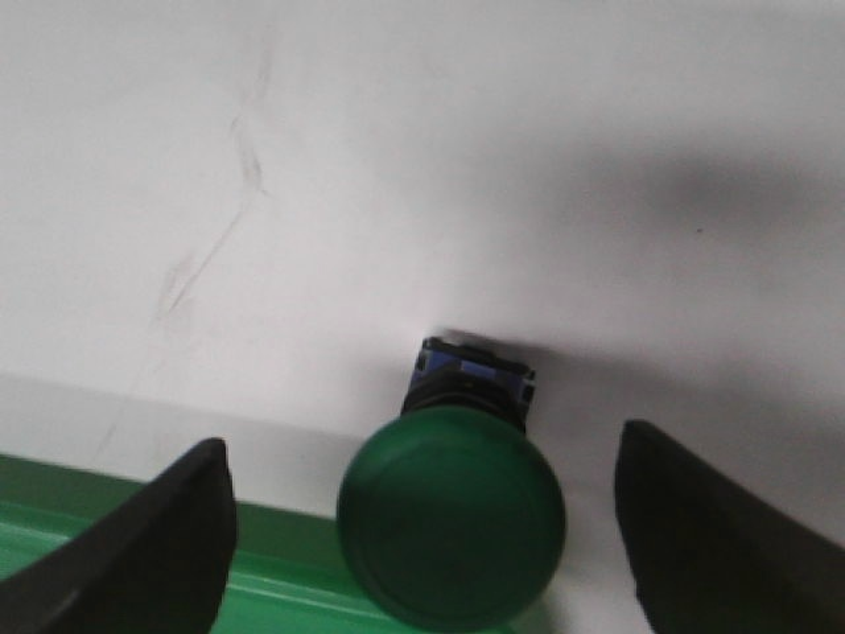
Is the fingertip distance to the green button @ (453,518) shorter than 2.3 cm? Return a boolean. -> True
